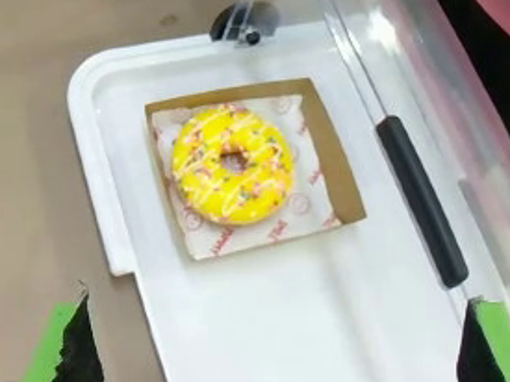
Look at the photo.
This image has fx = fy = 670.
Tell me the width of the yellow donut in the real world. Report lengths in inches. Leave out the unit. Answer: 3.6
what depth is the yellow donut at
Report lengths in inches. Leave out the unit. Answer: 19.7
